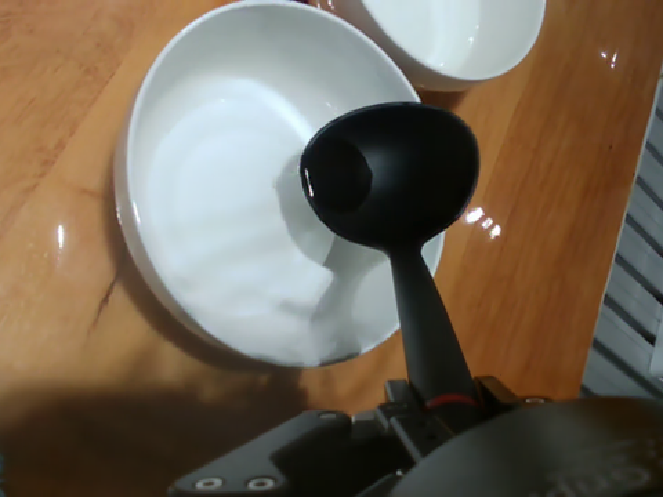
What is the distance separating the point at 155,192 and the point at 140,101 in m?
0.075

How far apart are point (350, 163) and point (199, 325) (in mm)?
100

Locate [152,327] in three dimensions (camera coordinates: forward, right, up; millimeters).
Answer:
(343, -98, -44)

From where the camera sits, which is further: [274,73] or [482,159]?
[482,159]

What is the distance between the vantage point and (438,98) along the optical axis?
0.483 metres

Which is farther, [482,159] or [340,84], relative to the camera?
[482,159]

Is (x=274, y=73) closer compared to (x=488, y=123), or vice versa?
(x=274, y=73)

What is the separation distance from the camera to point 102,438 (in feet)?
1.059

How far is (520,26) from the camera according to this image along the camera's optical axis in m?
0.437

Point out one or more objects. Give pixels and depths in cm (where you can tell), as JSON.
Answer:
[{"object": "spoon", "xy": [386, 173], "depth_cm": 28.6}, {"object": "little water", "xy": [339, 173]}]

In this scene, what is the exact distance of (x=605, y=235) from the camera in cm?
58.0

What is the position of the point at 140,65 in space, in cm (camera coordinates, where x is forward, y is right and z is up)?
(35.8, -10.9, 10.4)

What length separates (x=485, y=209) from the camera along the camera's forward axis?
19.62 inches

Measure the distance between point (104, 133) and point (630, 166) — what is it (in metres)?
0.499

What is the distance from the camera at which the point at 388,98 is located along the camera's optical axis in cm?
36.1

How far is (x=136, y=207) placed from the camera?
261mm

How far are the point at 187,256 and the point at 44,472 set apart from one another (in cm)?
12.7

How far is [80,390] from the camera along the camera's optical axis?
1.049ft
